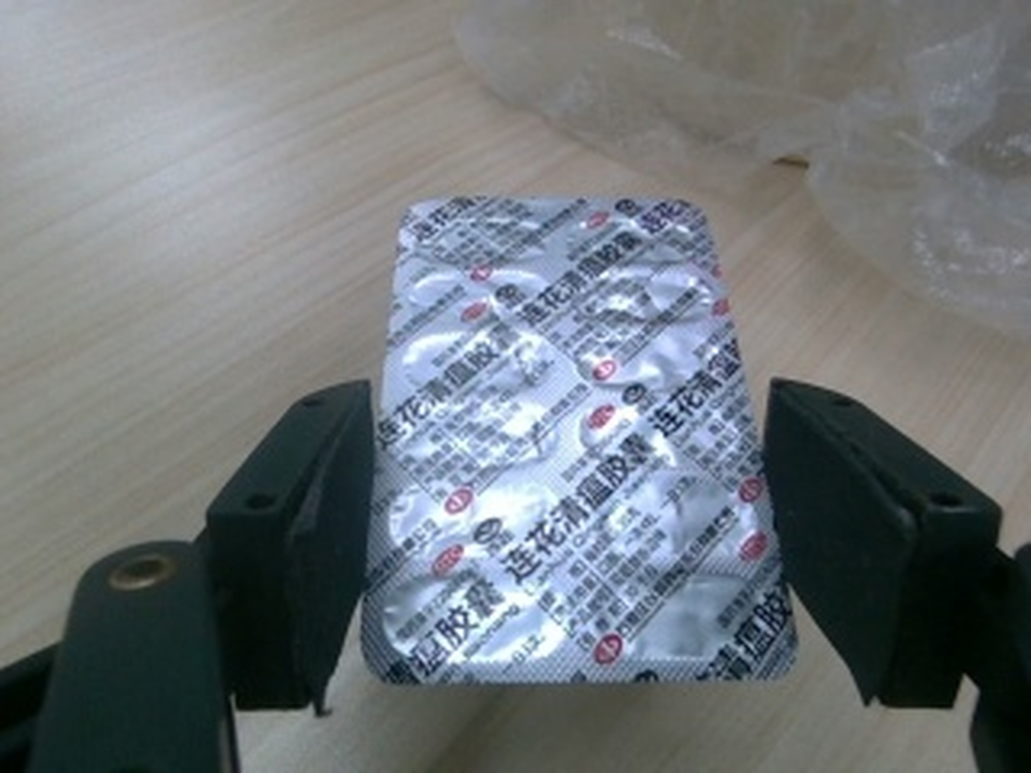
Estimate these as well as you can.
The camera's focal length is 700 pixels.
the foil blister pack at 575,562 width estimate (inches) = 2.0
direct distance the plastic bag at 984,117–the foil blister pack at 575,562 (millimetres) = 163
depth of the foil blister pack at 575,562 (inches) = 3.5
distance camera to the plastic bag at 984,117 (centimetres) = 17.0
